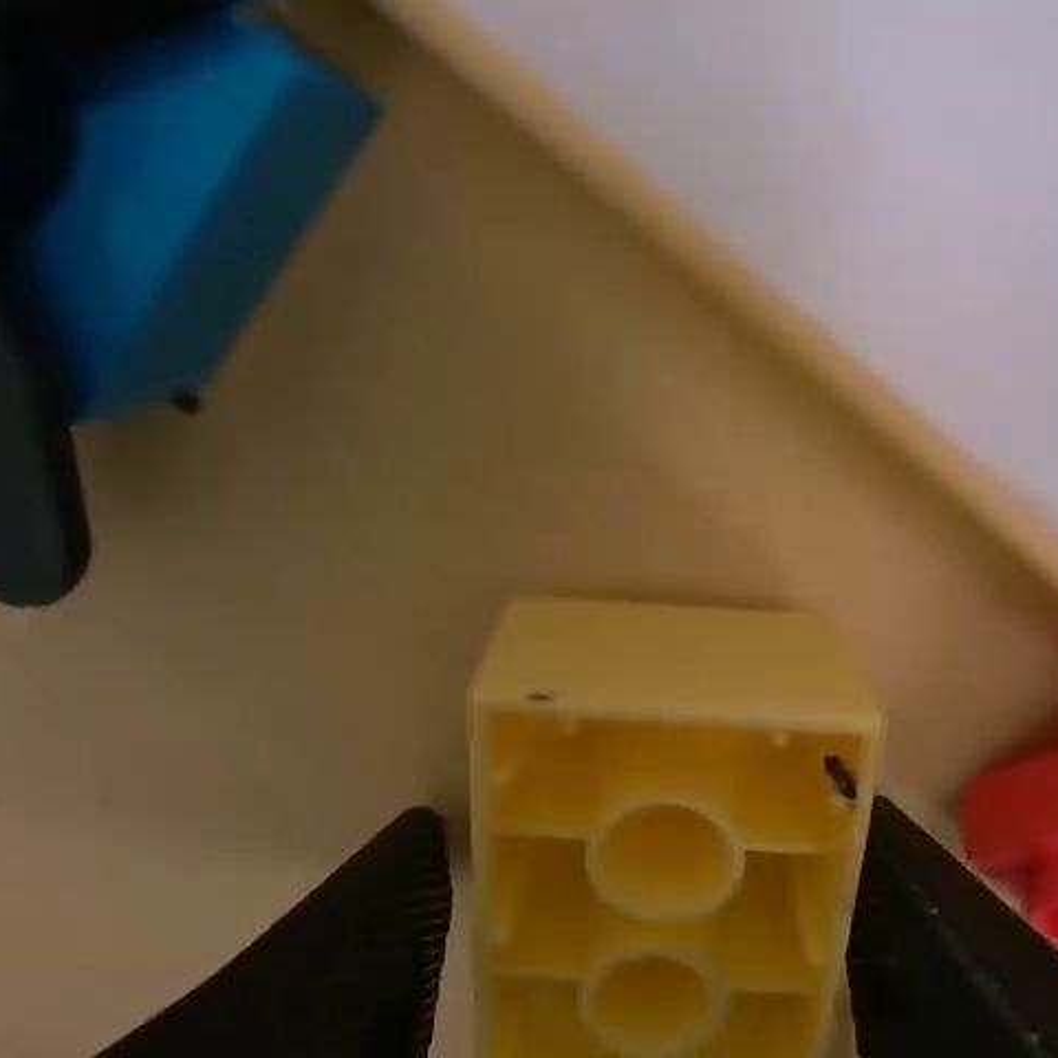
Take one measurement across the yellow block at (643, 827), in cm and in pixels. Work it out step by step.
Real size: about 3.3 cm
Edges: (470, 827), (867, 827)
Apparent size = 867 - 470 = 397 px
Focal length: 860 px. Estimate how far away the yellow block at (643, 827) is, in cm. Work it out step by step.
Distance = focal length * real size / apparent size = 860 * 3.3 / 397 = 7.1 cm
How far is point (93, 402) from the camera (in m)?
0.07
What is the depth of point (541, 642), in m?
0.08
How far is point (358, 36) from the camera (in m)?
0.07
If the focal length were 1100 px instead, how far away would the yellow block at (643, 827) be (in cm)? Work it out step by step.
Distance = focal length * real size / apparent size = 1100 * 3.3 / 397 = 9.1 cm
